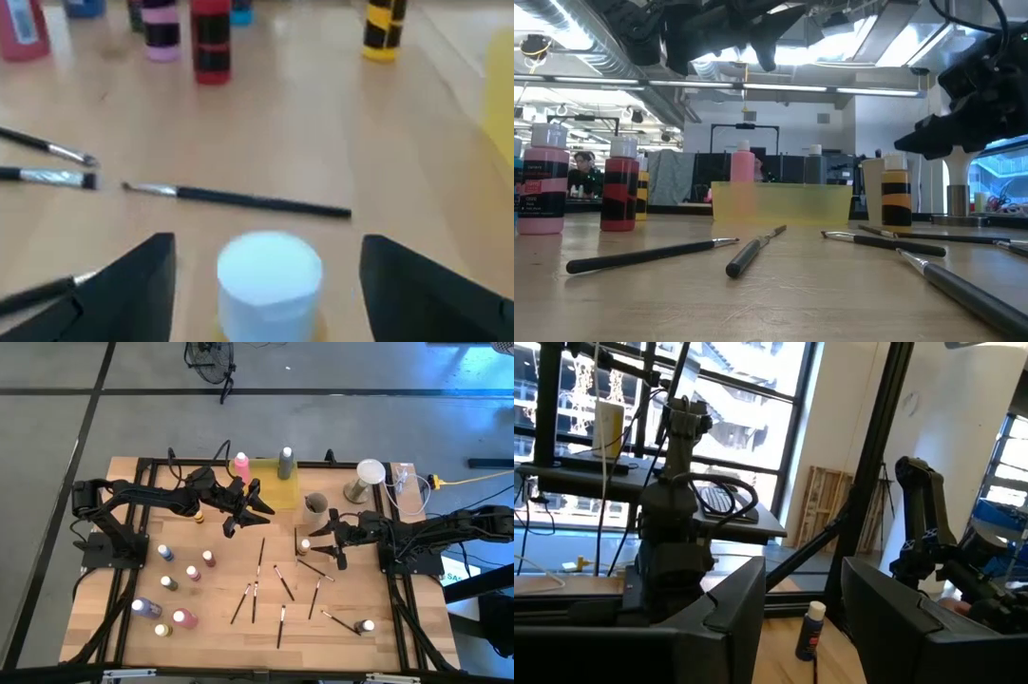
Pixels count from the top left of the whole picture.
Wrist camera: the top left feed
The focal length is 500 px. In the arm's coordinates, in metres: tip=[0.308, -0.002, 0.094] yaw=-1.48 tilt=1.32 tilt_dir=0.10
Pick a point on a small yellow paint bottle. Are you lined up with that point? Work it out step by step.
Small yellow paint bottle: pixel (267, 334)
Spot straight below the gripper: (273, 305)
Offset right in the image ≈ -0.002 m
Offset up in the image ≈ -0.002 m
Image right, in the arm's axes = (cos(yaw), sin(yaw)) = (cos(-1.48), sin(-1.48)) = (0.091, -0.996)
Image up, in the arm's axes = (-sin(yaw), cos(yaw)) = (0.996, 0.091)
Move = offset right × image right + offset up × image up = -0.002 × (0.091, -0.996) + (-0.002) × (0.996, 0.091) = (-0.002, 0.002) m
New position = tip + move = (0.308, -0.002) + (-0.002, 0.002) = (0.306, 0.000) m
Length of the move = √((-0.002)² + 0.002²) = 0.003 m
Lined up (within 0.02 m)? 0.003 < 0.02, so yes
